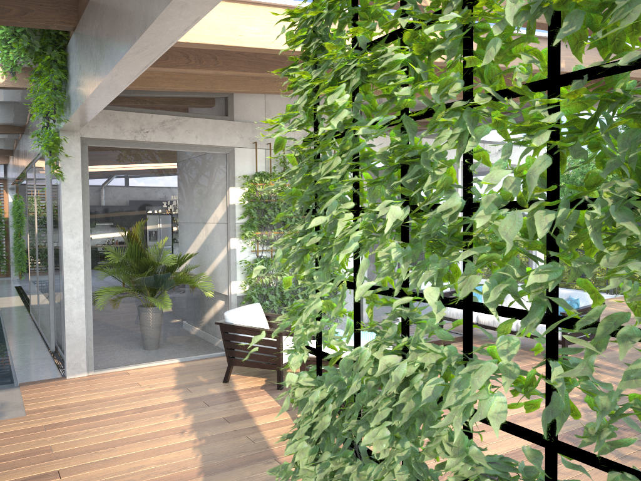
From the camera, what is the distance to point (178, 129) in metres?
6.67

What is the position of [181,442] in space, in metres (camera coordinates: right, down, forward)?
(-1.08, 1.57, 4.33)

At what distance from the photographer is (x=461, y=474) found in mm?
1097

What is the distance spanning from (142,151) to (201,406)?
121 inches

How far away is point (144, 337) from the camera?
6583mm

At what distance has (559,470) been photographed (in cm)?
379

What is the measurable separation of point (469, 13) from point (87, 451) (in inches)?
167

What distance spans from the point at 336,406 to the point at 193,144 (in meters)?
5.73

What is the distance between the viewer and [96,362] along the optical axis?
20.7ft

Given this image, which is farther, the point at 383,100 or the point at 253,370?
the point at 383,100

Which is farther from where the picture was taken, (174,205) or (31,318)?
(31,318)

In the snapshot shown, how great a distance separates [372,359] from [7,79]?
7.16m

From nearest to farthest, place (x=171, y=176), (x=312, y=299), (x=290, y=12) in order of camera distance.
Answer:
(x=312, y=299) → (x=290, y=12) → (x=171, y=176)

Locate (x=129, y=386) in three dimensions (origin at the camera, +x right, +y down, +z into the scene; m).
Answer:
(-1.99, 1.52, 5.79)

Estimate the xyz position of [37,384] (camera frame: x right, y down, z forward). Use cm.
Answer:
(-301, 153, 591)

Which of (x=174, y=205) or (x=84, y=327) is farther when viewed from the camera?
(x=174, y=205)

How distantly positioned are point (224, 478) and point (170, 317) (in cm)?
331

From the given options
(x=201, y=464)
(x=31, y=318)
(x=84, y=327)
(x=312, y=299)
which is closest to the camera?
(x=312, y=299)

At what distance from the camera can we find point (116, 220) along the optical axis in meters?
6.38

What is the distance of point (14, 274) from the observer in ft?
51.3

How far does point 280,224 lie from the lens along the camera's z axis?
23.9ft

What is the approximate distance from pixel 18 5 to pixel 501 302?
4.95 meters

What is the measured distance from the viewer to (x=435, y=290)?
1.05 metres
